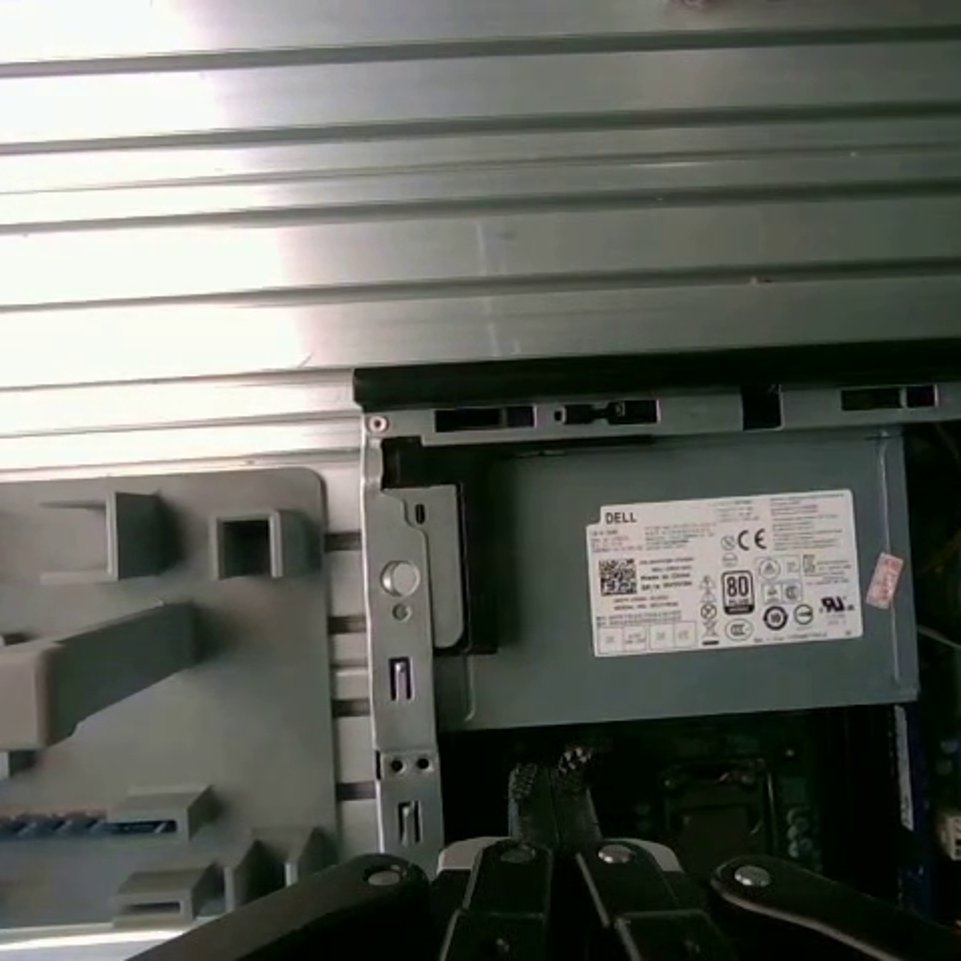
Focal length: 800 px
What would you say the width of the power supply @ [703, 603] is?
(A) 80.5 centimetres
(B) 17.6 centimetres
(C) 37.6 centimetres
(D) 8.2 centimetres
(D) 8.2 centimetres
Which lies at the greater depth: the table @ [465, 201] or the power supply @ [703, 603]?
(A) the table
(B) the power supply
(A) the table
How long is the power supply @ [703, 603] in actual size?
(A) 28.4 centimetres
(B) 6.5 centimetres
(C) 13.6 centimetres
(C) 13.6 centimetres
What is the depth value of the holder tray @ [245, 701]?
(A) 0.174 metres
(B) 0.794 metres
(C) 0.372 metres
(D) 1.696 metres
(C) 0.372 metres
